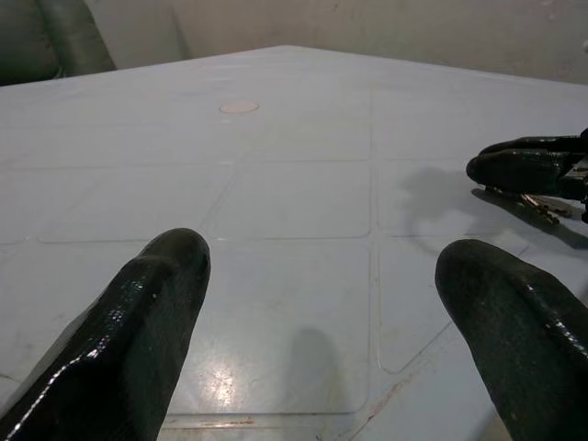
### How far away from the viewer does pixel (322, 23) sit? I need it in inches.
39.6 in

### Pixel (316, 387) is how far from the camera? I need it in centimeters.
14.1 cm

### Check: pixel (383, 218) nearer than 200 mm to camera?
nope

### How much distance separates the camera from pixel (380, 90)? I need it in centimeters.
50.9 cm

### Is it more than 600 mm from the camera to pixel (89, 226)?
nope

